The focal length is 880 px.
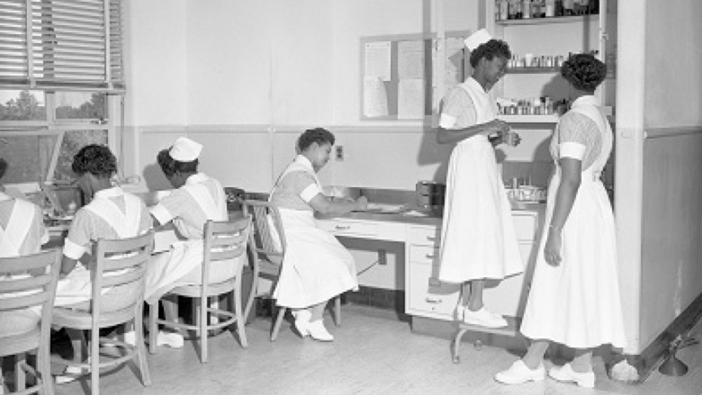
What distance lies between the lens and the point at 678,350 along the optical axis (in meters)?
4.86

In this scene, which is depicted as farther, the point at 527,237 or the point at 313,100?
the point at 313,100

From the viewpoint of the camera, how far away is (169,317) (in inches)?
198

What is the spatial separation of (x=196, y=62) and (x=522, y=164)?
2524 millimetres

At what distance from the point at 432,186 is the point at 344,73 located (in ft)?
4.14

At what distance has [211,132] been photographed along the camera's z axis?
639 cm

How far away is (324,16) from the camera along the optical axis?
614 centimetres

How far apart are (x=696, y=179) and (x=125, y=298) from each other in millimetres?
3589

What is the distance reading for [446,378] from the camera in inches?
173

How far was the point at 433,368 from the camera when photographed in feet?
15.0

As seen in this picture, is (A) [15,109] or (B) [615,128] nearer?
(B) [615,128]

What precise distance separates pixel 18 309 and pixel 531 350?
2358mm

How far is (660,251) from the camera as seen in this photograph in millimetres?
4641

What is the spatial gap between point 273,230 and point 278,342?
645mm

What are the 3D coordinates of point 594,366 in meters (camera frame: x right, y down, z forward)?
(1.26, 0.87, 4.55)

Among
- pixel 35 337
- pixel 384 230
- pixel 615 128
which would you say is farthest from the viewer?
pixel 384 230

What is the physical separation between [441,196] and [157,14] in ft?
8.00

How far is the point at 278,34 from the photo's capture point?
19.6 feet

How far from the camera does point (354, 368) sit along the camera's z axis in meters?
4.59

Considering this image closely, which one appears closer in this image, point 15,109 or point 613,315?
point 613,315

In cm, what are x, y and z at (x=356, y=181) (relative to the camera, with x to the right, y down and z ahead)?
(4, -11, 615)

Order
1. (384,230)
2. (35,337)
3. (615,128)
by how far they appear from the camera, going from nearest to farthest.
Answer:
1. (35,337)
2. (615,128)
3. (384,230)

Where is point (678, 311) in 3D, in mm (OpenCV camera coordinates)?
(1877, 656, 5066)
